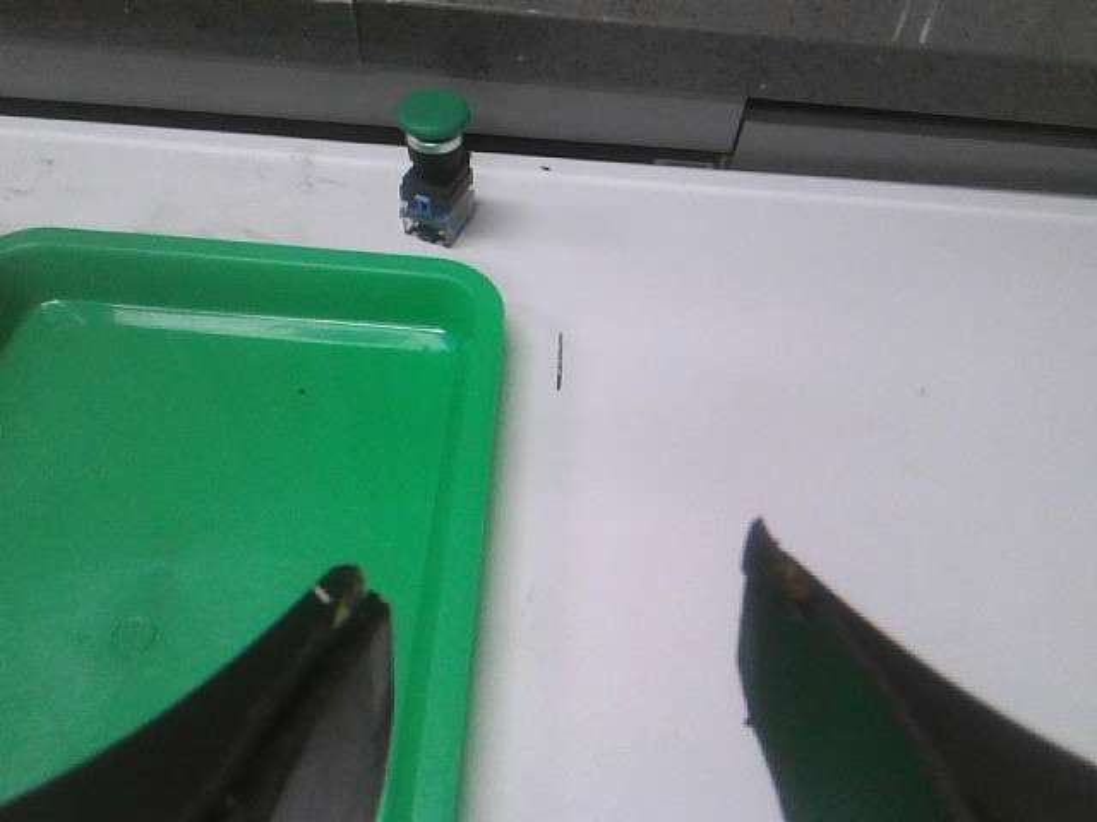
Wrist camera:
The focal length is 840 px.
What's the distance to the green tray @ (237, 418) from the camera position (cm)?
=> 39.1 cm from the camera.
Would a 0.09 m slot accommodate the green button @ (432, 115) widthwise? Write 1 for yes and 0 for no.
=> 1
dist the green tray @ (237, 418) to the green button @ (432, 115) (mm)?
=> 177 mm or so.
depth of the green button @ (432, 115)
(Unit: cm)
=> I'd say 42.4 cm.
